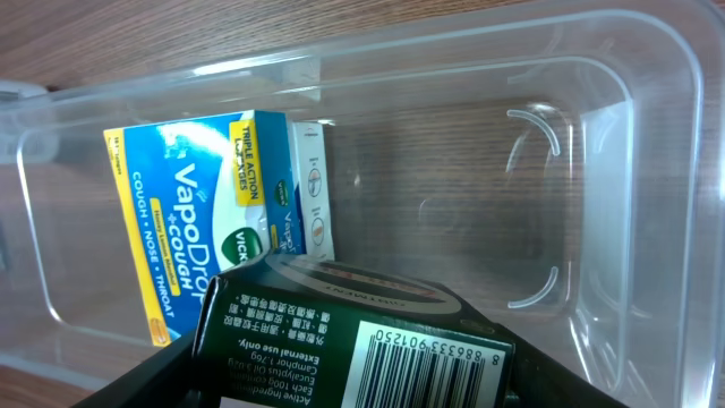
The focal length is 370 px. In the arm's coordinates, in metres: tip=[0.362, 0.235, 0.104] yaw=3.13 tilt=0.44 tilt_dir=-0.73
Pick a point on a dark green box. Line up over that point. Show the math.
Dark green box: at (325, 333)
Spot straight below the gripper: (358, 337)
Offset right in the picture ≈ 0.000 m
Offset up in the picture ≈ 0.011 m
Picture right, in the arm's axes = (cos(yaw), sin(yaw)) = (cos(3.13), sin(3.13)) = (-1.000, 0.012)
Picture up, in the arm's axes = (-sin(yaw), cos(yaw)) = (-0.012, -1.000)
Move = offset right × picture right + offset up × picture up = 0.000 × (-1.000, 0.012) + 0.011 × (-0.012, -1.000) = (0.000, -0.011) m
New position = tip + move = (0.362, 0.235) + (0.000, -0.011) = (0.362, 0.224) m
Length of the move = √(0.000² + (-0.011)²) = 0.011 m
Lined up already (within 0.02 m)? 0.011 < 0.02, so yes
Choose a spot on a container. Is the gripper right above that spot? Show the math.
Container: at (519, 118)
Spot straight below the gripper: (358, 337)
Offset right in the picture ≈ 0.041 m
Offset up in the picture ≈ 0.063 m
Picture right, in the arm's axes = (cos(yaw), sin(yaw)) = (cos(3.13), sin(3.13)) = (-1.000, 0.012)
Picture up, in the arm's axes = (-sin(yaw), cos(yaw)) = (-0.012, -1.000)
Move = offset right × picture right + offset up × picture up = 0.041 × (-1.000, 0.012) + 0.063 × (-0.012, -1.000) = (-0.042, -0.063) m
New position = tip + move = (0.362, 0.235) + (-0.042, -0.063) = (0.320, 0.172) m
Length of the move = √((-0.042)² + (-0.063)²) = 0.076 m
Lined up (within 0.02 m)? 0.076 ≥ 0.02, so no
